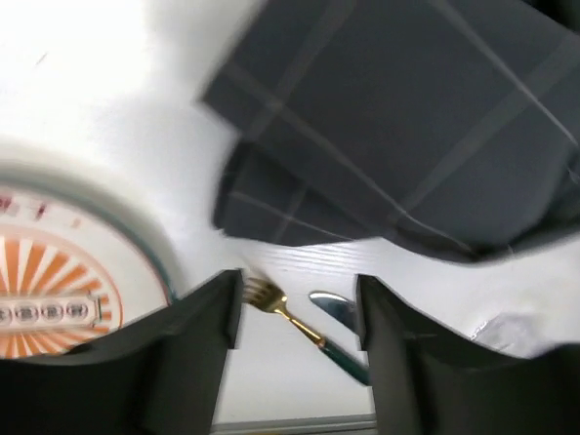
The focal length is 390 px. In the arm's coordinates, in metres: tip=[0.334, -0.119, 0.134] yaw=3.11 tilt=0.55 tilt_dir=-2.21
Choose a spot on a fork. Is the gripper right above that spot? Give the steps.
Fork: at (264, 295)
Going straight down, the gripper lands at: (246, 192)
Error right in the picture ≈ 0.009 m
Error up in the picture ≈ -0.086 m
Picture right, in the arm's axes = (cos(yaw), sin(yaw)) = (cos(3.11), sin(3.11)) = (-1.000, 0.032)
Picture up, in the arm's axes = (-sin(yaw), cos(yaw)) = (-0.032, -1.000)
Move = error right * picture right + error up * picture up = 0.009 * (-1.000, 0.032) + (-0.086) * (-0.032, -1.000) = (-0.006, 0.086) m
Goal = tip + move = (0.334, -0.119) + (-0.006, 0.086) = (0.328, -0.033) m
Distance to move = sqrt((-0.006)^2 + 0.086^2) = 0.086 m
Lined up (within 0.02 m)? 0.086 >= 0.02, so no
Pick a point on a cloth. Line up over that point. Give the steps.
Cloth: at (450, 129)
Going straight down, the gripper lands at: (246, 192)
Error right in the picture ≈ 0.103 m
Error up in the picture ≈ 0.044 m
Picture right, in the arm's axes = (cos(yaw), sin(yaw)) = (cos(3.11), sin(3.11)) = (-1.000, 0.032)
Picture up, in the arm's axes = (-sin(yaw), cos(yaw)) = (-0.032, -1.000)
Move = error right * picture right + error up * picture up = 0.103 * (-1.000, 0.032) + 0.044 * (-0.032, -1.000) = (-0.104, -0.041) m
Goal = tip + move = (0.334, -0.119) + (-0.104, -0.041) = (0.230, -0.160) m
Distance to move = sqrt((-0.104)^2 + (-0.041)^2) = 0.112 m
Lined up before moving (within 0.02 m)? 0.112 >= 0.02, so no
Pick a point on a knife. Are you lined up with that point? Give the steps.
Knife: at (339, 307)
Going straight down, the gripper lands at: (246, 192)
Error right in the picture ≈ 0.072 m
Error up in the picture ≈ -0.112 m
Picture right, in the arm's axes = (cos(yaw), sin(yaw)) = (cos(3.11), sin(3.11)) = (-1.000, 0.032)
Picture up, in the arm's axes = (-sin(yaw), cos(yaw)) = (-0.032, -1.000)
Move = error right * picture right + error up * picture up = 0.072 * (-1.000, 0.032) + (-0.112) * (-0.032, -1.000) = (-0.068, 0.114) m
Goal = tip + move = (0.334, -0.119) + (-0.068, 0.114) = (0.266, -0.005) m
Distance to move = sqrt((-0.068)^2 + 0.114^2) = 0.133 m
Lined up (within 0.02 m)? 0.133 >= 0.02, so no
